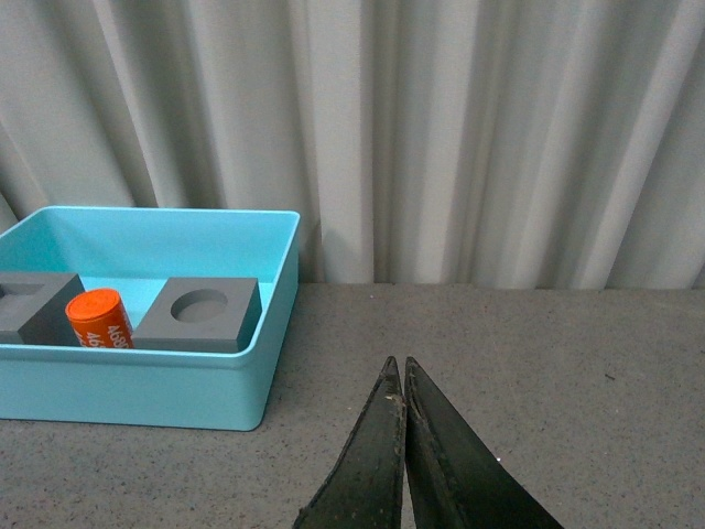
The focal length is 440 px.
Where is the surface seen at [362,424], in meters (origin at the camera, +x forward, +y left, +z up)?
(0.075, -0.002, -0.027)

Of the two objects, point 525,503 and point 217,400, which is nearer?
point 525,503

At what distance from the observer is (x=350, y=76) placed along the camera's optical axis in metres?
0.435

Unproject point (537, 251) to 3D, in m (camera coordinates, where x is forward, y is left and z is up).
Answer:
(0.549, -0.231, 0.023)

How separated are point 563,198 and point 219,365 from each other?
43.0cm

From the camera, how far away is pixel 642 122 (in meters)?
0.458

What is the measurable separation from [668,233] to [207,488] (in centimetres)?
58.5

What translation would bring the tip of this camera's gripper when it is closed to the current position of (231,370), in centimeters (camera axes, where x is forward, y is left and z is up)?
(22.9, 9.9, -5.4)

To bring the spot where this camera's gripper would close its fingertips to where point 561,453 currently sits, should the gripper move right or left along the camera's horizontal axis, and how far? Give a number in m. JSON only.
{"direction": "right", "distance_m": 0.166}

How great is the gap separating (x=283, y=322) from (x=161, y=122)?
26.0 centimetres

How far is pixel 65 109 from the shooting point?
0.463 m

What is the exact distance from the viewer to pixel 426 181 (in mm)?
515

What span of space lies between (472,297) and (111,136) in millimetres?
472

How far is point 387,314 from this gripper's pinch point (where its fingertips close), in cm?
41.8

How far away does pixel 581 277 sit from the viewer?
0.572 metres

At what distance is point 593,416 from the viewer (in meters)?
0.395

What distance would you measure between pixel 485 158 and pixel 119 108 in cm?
42.4

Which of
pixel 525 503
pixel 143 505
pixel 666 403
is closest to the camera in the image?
pixel 525 503

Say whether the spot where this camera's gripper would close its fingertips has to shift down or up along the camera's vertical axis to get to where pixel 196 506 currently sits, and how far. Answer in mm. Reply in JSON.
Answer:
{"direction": "down", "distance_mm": 156}

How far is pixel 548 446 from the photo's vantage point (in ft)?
1.211

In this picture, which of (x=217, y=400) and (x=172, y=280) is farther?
(x=172, y=280)

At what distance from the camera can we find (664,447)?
36.8cm

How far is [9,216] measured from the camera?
0.542 meters

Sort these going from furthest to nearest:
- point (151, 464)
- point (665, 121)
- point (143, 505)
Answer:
1. point (665, 121)
2. point (151, 464)
3. point (143, 505)

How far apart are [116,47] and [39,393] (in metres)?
0.326

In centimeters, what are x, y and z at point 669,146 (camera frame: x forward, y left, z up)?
(49.0, -35.7, 14.0)

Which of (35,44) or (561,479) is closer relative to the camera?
(561,479)
